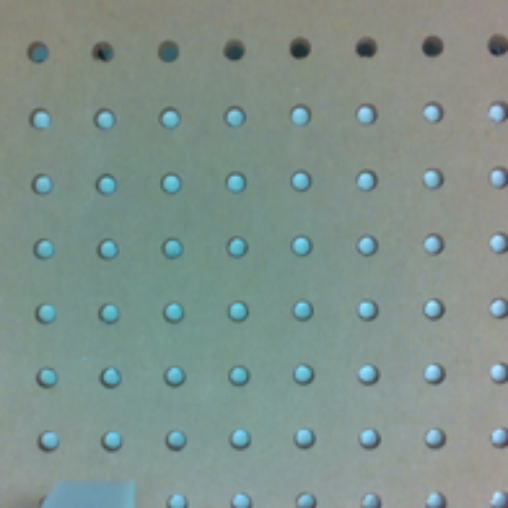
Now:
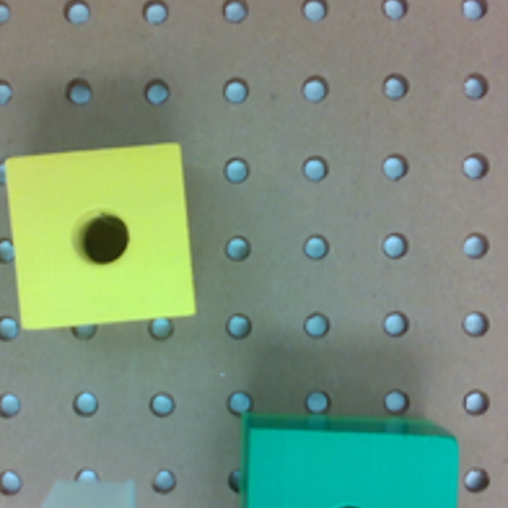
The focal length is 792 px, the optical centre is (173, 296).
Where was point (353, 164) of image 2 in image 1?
out of view
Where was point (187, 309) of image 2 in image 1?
out of view
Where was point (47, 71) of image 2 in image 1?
[24, 490]
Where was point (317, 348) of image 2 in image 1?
out of view
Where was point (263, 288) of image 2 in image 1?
out of view
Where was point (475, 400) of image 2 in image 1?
out of view
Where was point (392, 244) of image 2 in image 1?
out of view
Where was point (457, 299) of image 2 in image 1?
out of view
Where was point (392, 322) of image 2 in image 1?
out of view
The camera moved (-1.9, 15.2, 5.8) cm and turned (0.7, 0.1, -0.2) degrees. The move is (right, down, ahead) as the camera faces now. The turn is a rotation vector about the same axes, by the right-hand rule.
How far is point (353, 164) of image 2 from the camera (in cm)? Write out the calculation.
Match in image 1: out of view, so can't triangulate
Depth ≈ 25.6 cm
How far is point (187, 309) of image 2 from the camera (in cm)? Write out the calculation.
Match in image 1: out of view, so can't triangulate
Depth ≈ 22.7 cm
